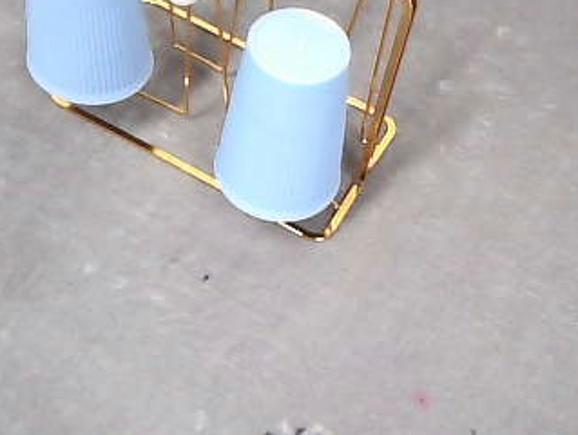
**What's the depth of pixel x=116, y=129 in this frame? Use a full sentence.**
From the look of it, pixel x=116, y=129 is 58 centimetres from the camera.

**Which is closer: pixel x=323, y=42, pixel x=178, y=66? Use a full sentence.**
In this photo, of pixel x=323, y=42 and pixel x=178, y=66, the one closer to the camera is pixel x=323, y=42.

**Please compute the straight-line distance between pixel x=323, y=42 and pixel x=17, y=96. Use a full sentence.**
The direct distance between pixel x=323, y=42 and pixel x=17, y=96 works out to 25 centimetres.

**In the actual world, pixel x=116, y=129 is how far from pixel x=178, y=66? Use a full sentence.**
The actual distance between pixel x=116, y=129 and pixel x=178, y=66 is close to 8 centimetres.

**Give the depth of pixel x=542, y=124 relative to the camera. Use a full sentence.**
In this image, the depth of pixel x=542, y=124 is roughly 64 centimetres.

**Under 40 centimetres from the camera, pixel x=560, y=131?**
No.

